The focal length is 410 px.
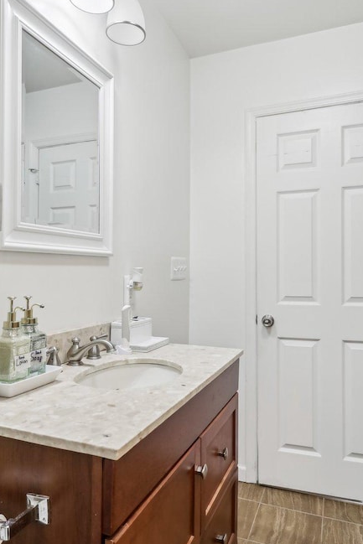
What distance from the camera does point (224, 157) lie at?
7.87ft

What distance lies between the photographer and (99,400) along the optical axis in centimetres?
93

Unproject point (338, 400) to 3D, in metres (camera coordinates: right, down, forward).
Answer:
(0.82, 0.67, 2.15)

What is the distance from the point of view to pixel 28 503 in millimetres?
753

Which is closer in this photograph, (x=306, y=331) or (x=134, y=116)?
(x=134, y=116)

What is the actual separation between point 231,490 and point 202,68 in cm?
224

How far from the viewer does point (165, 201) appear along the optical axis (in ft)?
7.01

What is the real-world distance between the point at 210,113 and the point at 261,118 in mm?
322

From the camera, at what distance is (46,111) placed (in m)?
1.28

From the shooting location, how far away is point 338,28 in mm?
2144

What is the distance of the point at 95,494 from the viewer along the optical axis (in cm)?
71

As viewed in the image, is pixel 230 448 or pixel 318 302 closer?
pixel 230 448

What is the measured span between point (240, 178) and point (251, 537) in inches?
70.3

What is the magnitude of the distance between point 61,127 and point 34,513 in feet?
3.60

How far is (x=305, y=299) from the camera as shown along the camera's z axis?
2213mm

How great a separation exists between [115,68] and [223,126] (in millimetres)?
918

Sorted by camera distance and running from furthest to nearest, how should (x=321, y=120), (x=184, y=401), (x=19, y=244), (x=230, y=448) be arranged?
(x=321, y=120)
(x=230, y=448)
(x=19, y=244)
(x=184, y=401)

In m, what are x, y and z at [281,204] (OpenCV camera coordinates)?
(0.55, -0.38, 2.26)

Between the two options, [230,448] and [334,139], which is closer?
[230,448]

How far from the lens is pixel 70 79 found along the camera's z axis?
54.1 inches

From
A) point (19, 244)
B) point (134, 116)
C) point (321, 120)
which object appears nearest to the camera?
point (19, 244)

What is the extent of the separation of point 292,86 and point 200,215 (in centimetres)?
88

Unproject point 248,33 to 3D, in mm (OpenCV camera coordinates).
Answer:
(372, -1320, 2228)
